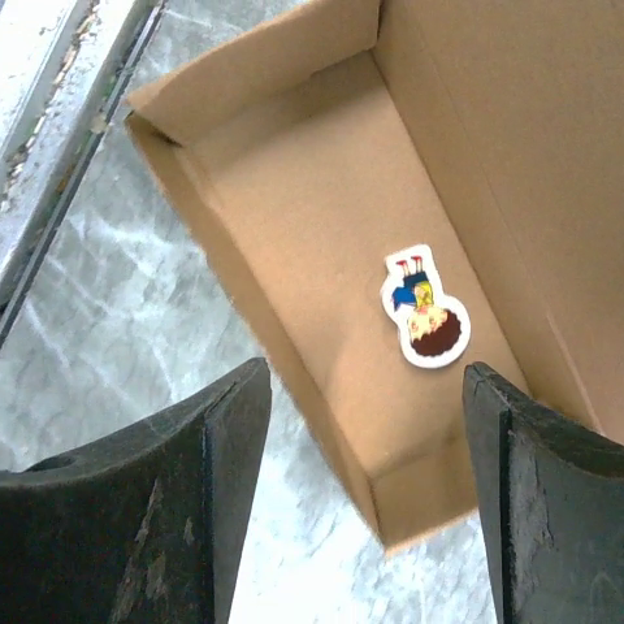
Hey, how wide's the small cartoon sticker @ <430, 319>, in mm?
27 mm
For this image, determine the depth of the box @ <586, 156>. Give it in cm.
12.1 cm
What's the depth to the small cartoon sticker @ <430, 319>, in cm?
21.9 cm
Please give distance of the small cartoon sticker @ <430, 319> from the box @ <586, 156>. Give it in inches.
4.3 in
